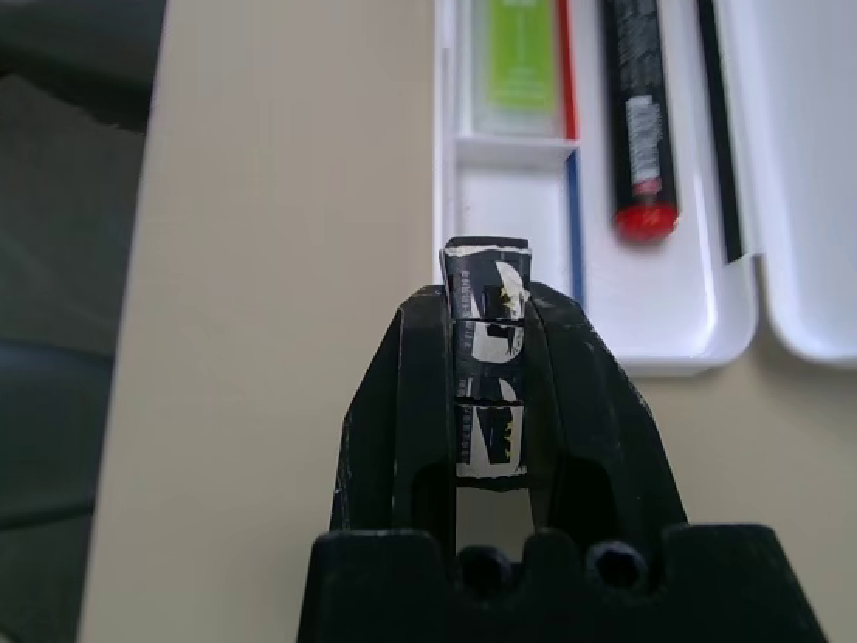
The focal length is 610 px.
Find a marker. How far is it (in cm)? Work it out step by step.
Position in the image: (647, 205)
Endpoints: (606, 71), (661, 68)
Apparent size = √((661 - 606)² + (71 - 68)²) = 55 px
Physical size ≈ 1.6 cm
Distance = focal length · physical size / apparent size = 610 · 1.6 / 55 = 17.7 cm
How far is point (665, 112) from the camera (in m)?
0.176
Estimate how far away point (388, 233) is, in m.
0.171
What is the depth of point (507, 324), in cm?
11.2
